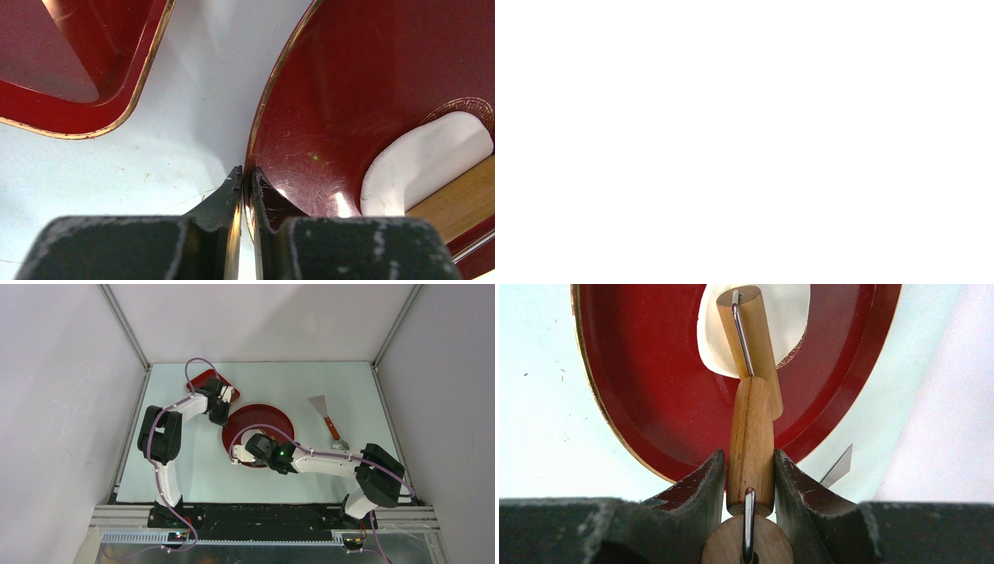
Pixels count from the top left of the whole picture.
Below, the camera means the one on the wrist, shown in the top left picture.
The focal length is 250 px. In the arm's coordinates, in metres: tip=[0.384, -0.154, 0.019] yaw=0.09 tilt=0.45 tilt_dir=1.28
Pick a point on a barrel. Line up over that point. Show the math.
Barrel: at (461, 195)
Going straight down, the gripper lands at: (245, 168)
Offset right in the picture: about 0.161 m
Offset up in the picture: about -0.037 m
Picture right, in the arm's axes = (cos(yaw), sin(yaw)) = (cos(0.09), sin(0.09)) = (0.996, 0.090)
Picture up, in the arm's axes = (-sin(yaw), cos(yaw)) = (-0.090, 0.996)
Move = offset right * picture right + offset up * picture up = 0.161 * (0.996, 0.090) + (-0.037) * (-0.090, 0.996) = (0.164, -0.022) m
Target = tip + move = (0.384, -0.154) + (0.164, -0.022) = (0.548, -0.176) m
Length of the move = sqrt(0.164^2 + (-0.022)^2) = 0.165 m
Lined up to begin with (within 0.02 m)? 0.165 >= 0.02, so no
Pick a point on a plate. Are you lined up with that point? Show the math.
Plate: at (350, 87)
Going straight down, the gripper lands at: (245, 168)
Offset right in the picture: about 0.059 m
Offset up in the picture: about 0.047 m
Picture right, in the arm's axes = (cos(yaw), sin(yaw)) = (cos(0.09), sin(0.09)) = (0.996, 0.090)
Picture up, in the arm's axes = (-sin(yaw), cos(yaw)) = (-0.090, 0.996)
Move = offset right * picture right + offset up * picture up = 0.059 * (0.996, 0.090) + 0.047 * (-0.090, 0.996) = (0.055, 0.052) m
Target = tip + move = (0.384, -0.154) + (0.055, 0.052) = (0.439, -0.102) m
Length of the move = sqrt(0.055^2 + 0.052^2) = 0.076 m
Lined up (within 0.02 m)? 0.076 >= 0.02, so no
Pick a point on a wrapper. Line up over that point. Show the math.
Wrapper: at (433, 154)
Going straight down, the gripper lands at: (245, 168)
Offset right in the picture: about 0.131 m
Offset up in the picture: about -0.003 m
Picture right, in the arm's axes = (cos(yaw), sin(yaw)) = (cos(0.09), sin(0.09)) = (0.996, 0.090)
Picture up, in the arm's axes = (-sin(yaw), cos(yaw)) = (-0.090, 0.996)
Move = offset right * picture right + offset up * picture up = 0.131 * (0.996, 0.090) + (-0.003) * (-0.090, 0.996) = (0.131, 0.009) m
Target = tip + move = (0.384, -0.154) + (0.131, 0.009) = (0.515, -0.145) m
Length of the move = sqrt(0.131^2 + 0.009^2) = 0.131 m
Lined up to begin with (within 0.02 m)? 0.131 >= 0.02, so no
